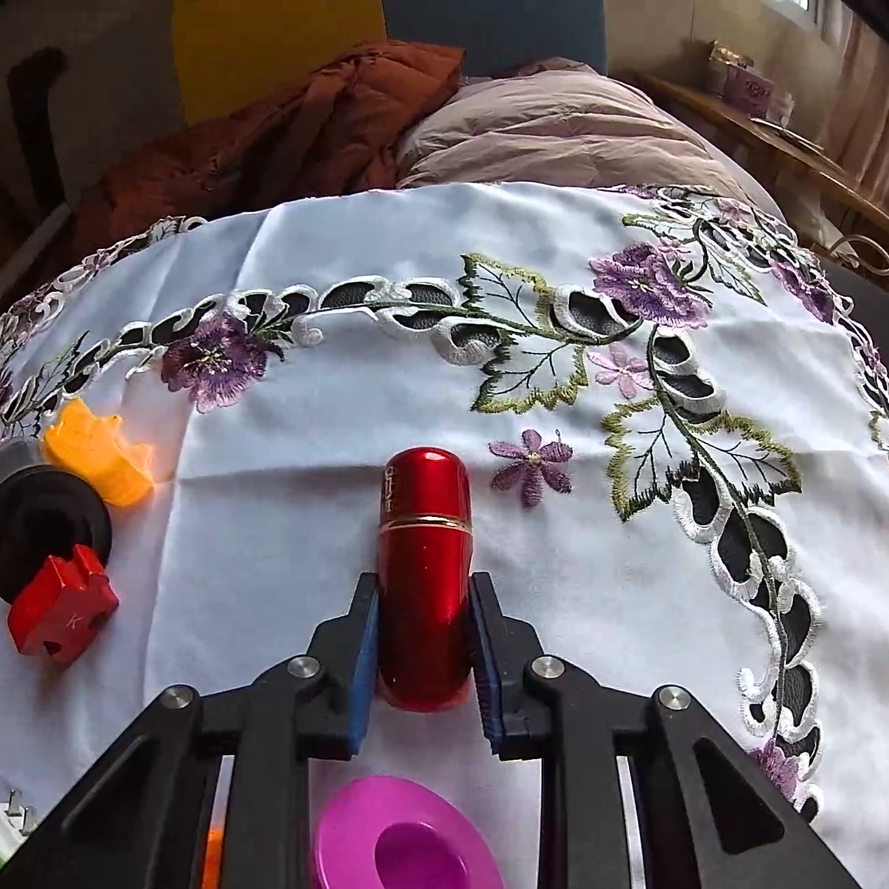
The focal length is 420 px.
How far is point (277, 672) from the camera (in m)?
0.07
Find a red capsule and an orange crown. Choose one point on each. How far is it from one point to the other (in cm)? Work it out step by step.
Red capsule: pixel (424, 567), depth ≈ 10.4 cm
Orange crown: pixel (98, 450), depth ≈ 12.4 cm
Offset in the image plane ≈ 12.7 cm
Depth offset = 12.4 − 10.4 = 2.0 cm
Distance = √(offset in the image plane² + depth offset²) = √(12.7² + 2.0²) = 12.9 cm
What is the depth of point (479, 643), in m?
0.09
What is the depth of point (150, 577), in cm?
12.6
